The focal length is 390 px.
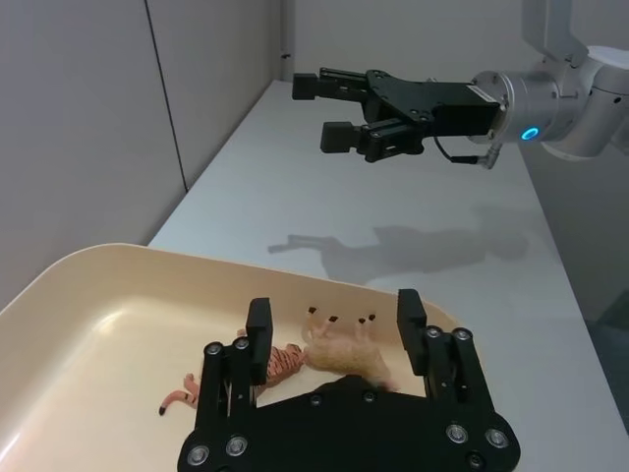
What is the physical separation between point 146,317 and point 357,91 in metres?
0.287

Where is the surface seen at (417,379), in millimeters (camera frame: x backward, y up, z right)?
(-349, -134, 91)

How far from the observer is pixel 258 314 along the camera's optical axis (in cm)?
16.6

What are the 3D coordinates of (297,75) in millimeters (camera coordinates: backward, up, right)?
(-309, 124, -15)

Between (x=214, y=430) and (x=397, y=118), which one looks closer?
(x=214, y=430)

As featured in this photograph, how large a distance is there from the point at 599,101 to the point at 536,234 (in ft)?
0.869

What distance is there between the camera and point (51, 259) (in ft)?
1.053

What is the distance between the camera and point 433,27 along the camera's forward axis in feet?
2.563

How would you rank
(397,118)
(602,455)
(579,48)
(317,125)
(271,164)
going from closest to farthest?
(397,118) < (579,48) < (602,455) < (271,164) < (317,125)

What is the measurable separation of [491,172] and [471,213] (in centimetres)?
14.0

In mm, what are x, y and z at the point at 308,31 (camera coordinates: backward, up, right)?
(-845, 435, -18)

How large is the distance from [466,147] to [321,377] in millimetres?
549

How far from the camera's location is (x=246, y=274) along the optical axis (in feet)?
1.127

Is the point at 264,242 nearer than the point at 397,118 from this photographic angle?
No

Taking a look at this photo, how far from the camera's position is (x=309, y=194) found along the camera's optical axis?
1.874ft

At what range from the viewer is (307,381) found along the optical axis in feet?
1.125

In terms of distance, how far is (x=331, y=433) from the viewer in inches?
4.35

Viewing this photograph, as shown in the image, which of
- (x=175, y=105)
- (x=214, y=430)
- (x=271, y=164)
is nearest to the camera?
(x=214, y=430)

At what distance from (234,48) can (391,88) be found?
436 millimetres

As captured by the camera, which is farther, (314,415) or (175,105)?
(175,105)

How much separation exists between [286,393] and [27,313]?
0.215 meters

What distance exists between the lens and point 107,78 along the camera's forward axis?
35.0cm

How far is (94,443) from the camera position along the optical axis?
29.2 centimetres
